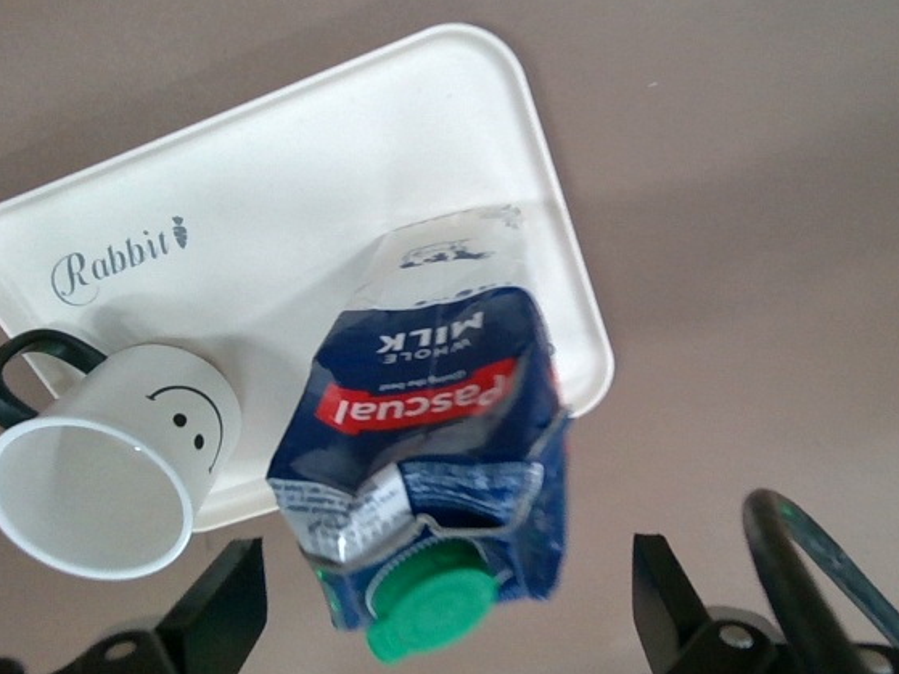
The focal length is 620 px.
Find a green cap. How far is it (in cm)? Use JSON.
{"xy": [438, 594], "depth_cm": 14.0}
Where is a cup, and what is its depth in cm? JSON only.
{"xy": [97, 481], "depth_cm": 31.5}
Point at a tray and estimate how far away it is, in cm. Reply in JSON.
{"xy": [219, 240], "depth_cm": 32.2}
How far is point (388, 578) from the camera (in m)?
0.142
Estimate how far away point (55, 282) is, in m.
0.328
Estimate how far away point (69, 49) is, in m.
0.290
